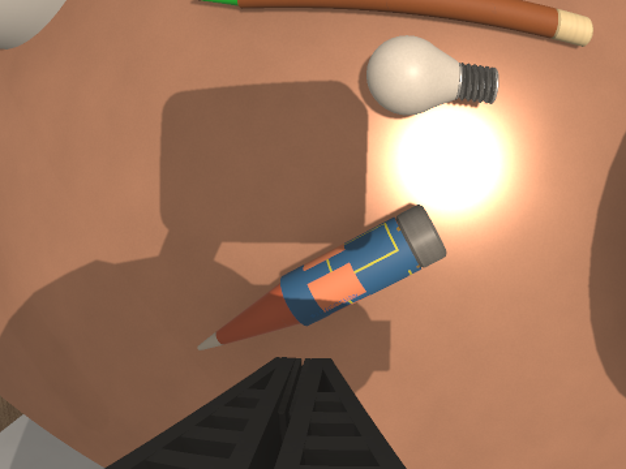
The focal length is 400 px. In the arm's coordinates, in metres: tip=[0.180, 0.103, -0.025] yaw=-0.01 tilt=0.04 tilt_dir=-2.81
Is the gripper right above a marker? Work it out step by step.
Marker: at (339, 278)
Going straight down, the gripper lands at: (329, 307)
Gap right in the image ≈ 0.006 m
Gap up in the image ≈ 0.016 m
Image right, in the arm's axes = (cos(yaw), sin(yaw)) = (cos(-0.01), sin(-0.01)) = (1.000, -0.010)
Image up, in the arm's axes = (-sin(yaw), cos(yaw)) = (0.010, 1.000)
Move = gap right * image right + gap up * image up = 0.006 * (1.000, -0.010) + 0.016 * (0.010, 1.000) = (0.006, 0.016) m
New position = tip + move = (0.180, 0.103) + (0.006, 0.016) = (0.186, 0.119) m
Distance to move = sqrt(0.006^2 + 0.016^2) = 0.017 m
Lined up (within 0.02 m)? 0.017 < 0.02, so yes
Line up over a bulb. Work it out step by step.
Bulb: at (424, 77)
Going straight down, the gripper lands at: (329, 307)
Gap right in the image ≈ 0.030 m
Gap up in the image ≈ 0.073 m
Image right, in the arm's axes = (cos(yaw), sin(yaw)) = (cos(-0.01), sin(-0.01)) = (1.000, -0.010)
Image up, in the arm's axes = (-sin(yaw), cos(yaw)) = (0.010, 1.000)
Move = gap right * image right + gap up * image up = 0.030 * (1.000, -0.010) + 0.073 * (0.010, 1.000) = (0.031, 0.073) m
New position = tip + move = (0.180, 0.103) + (0.031, 0.073) = (0.211, 0.176) m
Distance to move = sqrt(0.031^2 + 0.073^2) = 0.079 m
Lined up before moving (within 0.02 m)? 0.079 >= 0.02, so no
